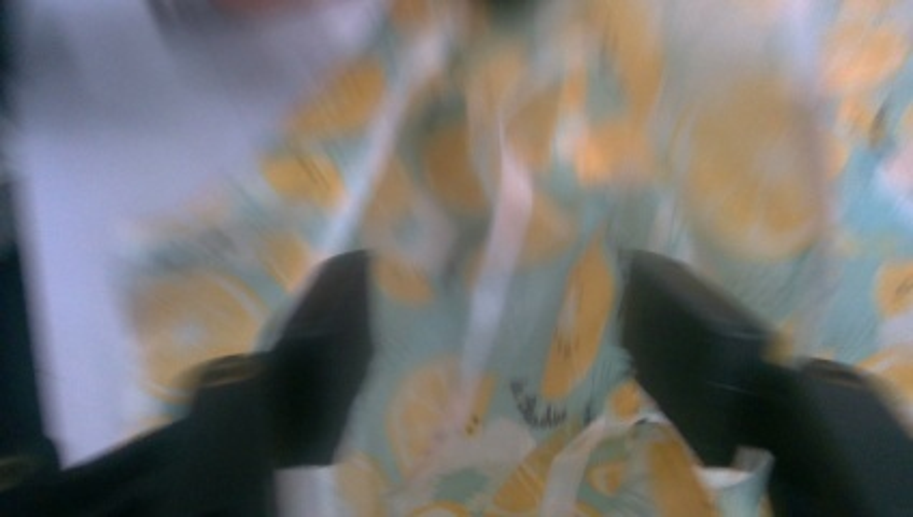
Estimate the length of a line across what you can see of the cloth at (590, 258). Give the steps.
Physical size ≈ 31.1 cm
Opposite edges: (130, 258), (903, 258)
Size in the image = 903 - 130 = 773 px
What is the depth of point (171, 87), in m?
0.241
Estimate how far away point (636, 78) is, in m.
0.224
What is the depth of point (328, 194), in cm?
20.2
